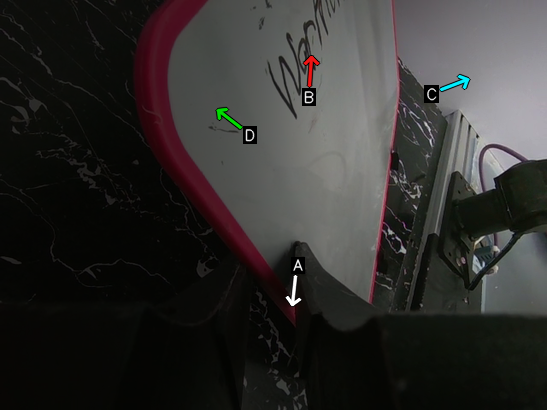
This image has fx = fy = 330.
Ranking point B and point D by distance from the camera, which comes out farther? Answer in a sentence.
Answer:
Point B is farther.
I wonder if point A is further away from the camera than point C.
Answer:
No.
